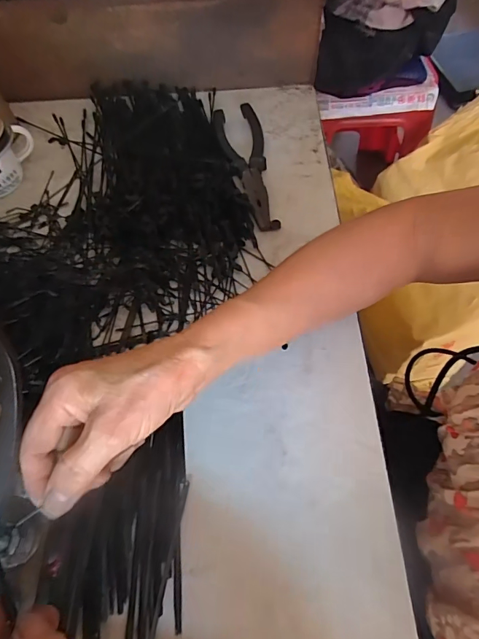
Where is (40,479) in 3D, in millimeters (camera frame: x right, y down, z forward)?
(-110, 85, 249)

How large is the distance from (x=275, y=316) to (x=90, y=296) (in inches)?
7.20

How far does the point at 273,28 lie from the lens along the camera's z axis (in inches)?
17.60

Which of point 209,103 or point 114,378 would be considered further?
point 209,103

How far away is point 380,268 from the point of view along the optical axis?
294 mm

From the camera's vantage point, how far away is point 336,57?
0.803m

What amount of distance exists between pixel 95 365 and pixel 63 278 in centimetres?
16.4

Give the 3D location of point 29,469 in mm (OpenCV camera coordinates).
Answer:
(-115, 79, 246)

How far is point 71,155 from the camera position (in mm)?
457

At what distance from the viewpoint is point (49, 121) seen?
19.24 inches

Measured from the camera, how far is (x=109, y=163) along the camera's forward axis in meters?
0.442

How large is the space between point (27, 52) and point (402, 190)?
780 mm

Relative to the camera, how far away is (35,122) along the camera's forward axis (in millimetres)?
493

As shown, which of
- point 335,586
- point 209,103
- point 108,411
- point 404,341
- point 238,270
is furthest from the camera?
point 404,341

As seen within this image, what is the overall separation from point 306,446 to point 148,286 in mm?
189

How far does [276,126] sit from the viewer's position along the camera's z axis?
0.475m

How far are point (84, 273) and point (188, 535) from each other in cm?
23.0

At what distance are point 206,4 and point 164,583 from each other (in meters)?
0.533

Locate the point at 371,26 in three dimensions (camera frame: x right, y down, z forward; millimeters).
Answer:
(256, -568, 741)

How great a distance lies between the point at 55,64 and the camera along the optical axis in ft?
1.555

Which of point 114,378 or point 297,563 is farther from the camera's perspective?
point 297,563

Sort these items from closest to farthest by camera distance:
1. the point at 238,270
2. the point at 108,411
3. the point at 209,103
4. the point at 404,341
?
the point at 108,411 < the point at 238,270 < the point at 209,103 < the point at 404,341

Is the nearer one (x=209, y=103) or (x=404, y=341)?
(x=209, y=103)
